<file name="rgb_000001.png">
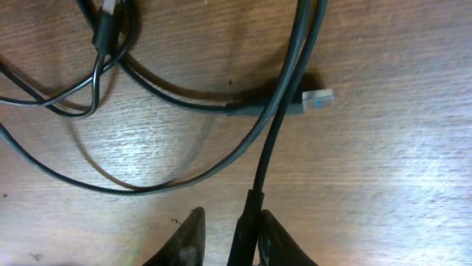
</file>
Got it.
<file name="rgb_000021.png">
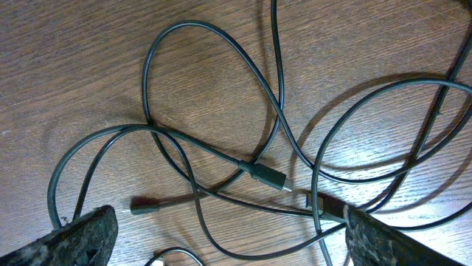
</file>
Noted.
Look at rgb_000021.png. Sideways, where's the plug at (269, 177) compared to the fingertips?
25 millimeters right
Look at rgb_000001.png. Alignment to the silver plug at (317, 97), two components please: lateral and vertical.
38 millimeters right; 40 millimeters up
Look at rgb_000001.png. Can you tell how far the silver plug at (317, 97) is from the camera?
around 108 millimeters
